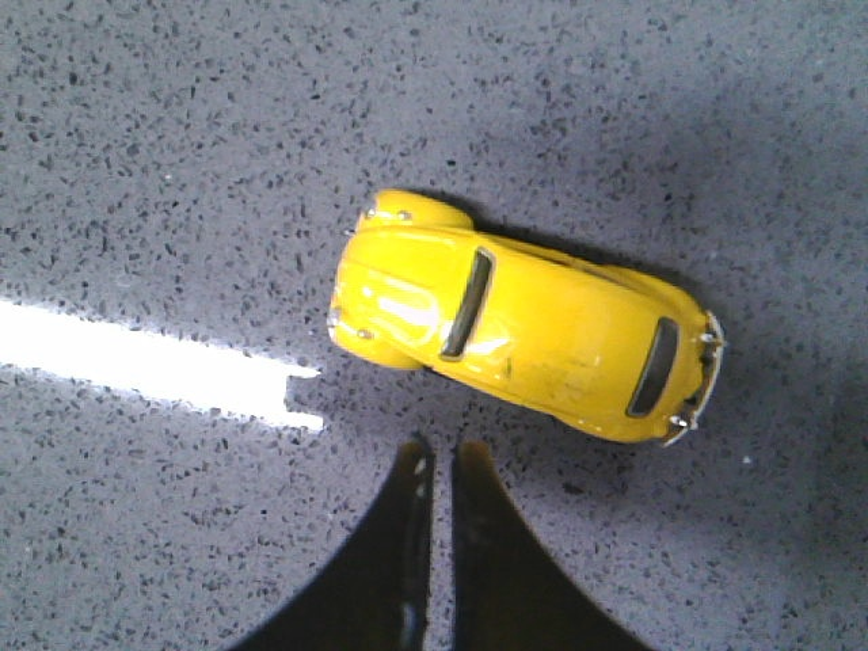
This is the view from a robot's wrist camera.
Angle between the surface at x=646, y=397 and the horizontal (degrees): 36
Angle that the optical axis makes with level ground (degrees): 87
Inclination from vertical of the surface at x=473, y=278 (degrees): 52
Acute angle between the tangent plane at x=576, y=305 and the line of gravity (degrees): 78
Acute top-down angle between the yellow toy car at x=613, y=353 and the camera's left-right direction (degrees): 19
